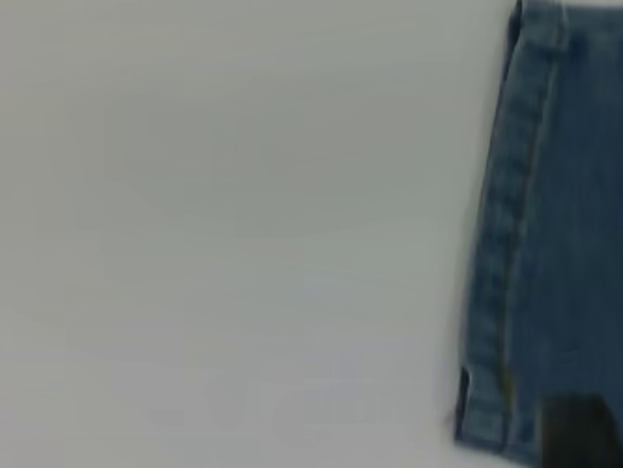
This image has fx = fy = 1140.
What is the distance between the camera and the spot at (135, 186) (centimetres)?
Close to 46.1 centimetres.
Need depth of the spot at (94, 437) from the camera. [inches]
Approximately 16.6 inches.
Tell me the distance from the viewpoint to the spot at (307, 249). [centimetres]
Close to 44.6 centimetres.
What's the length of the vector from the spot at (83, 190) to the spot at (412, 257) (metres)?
Approximately 0.132 metres.
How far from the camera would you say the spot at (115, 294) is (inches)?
Approximately 17.4 inches.
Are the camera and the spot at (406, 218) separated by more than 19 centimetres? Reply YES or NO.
YES
